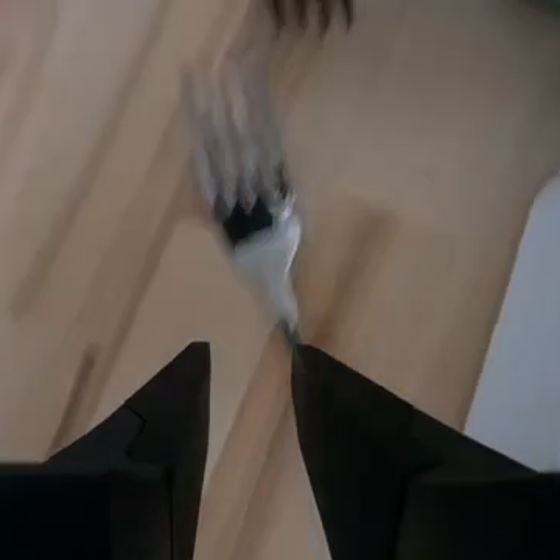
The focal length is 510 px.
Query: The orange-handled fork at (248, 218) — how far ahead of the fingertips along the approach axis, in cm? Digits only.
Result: 6.1
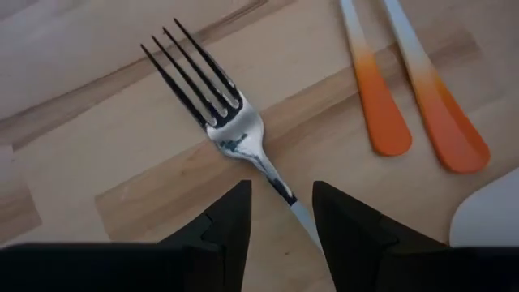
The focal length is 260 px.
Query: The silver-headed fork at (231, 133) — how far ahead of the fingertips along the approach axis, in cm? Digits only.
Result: 2.8
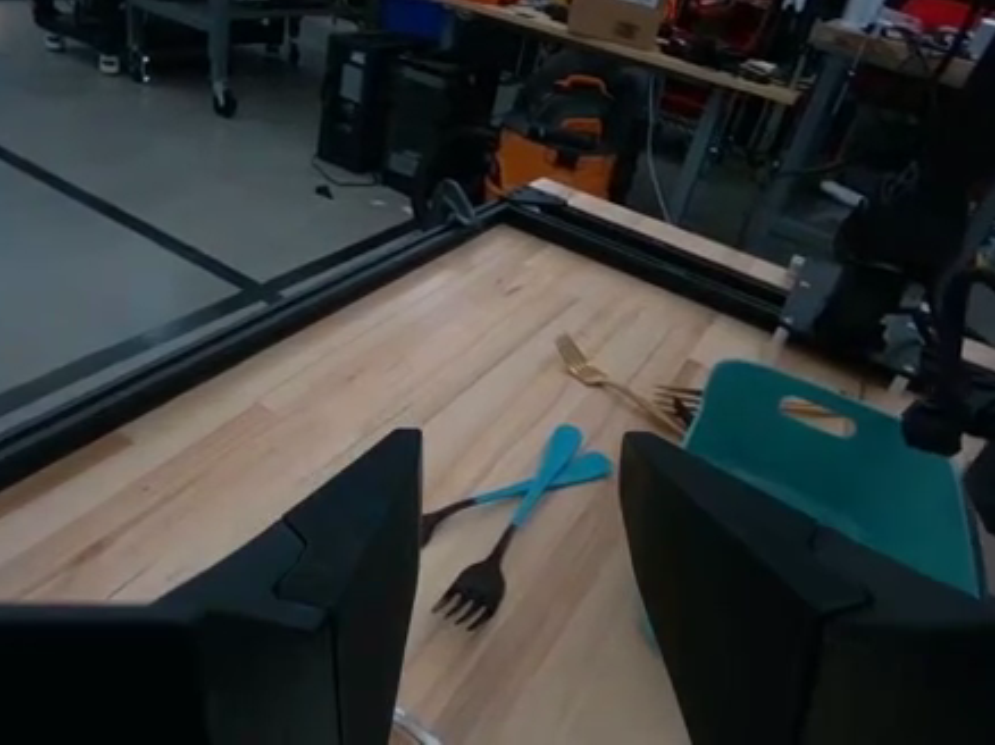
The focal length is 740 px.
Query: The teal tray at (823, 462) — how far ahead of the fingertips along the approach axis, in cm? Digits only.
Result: 32.5
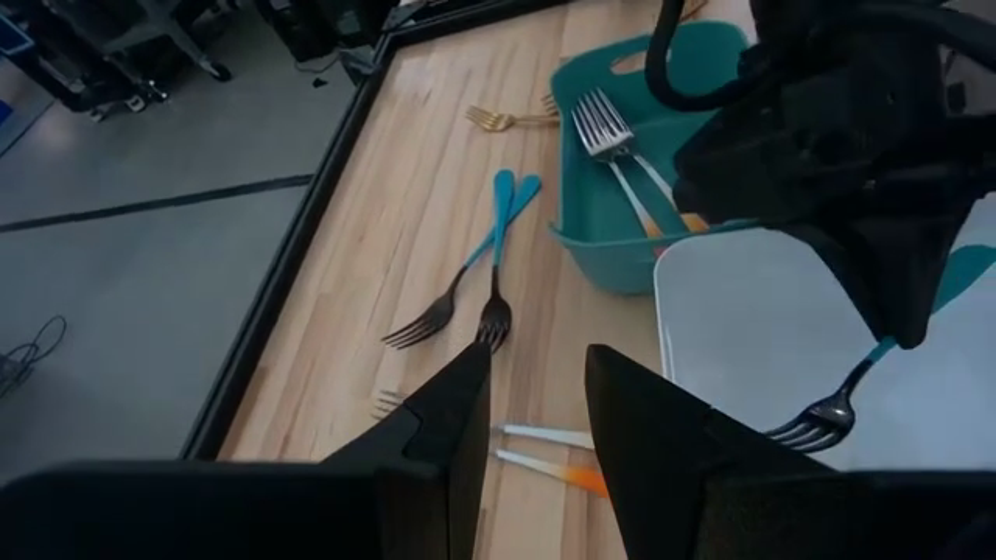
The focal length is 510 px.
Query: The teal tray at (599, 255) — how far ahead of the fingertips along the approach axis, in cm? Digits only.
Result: 20.9
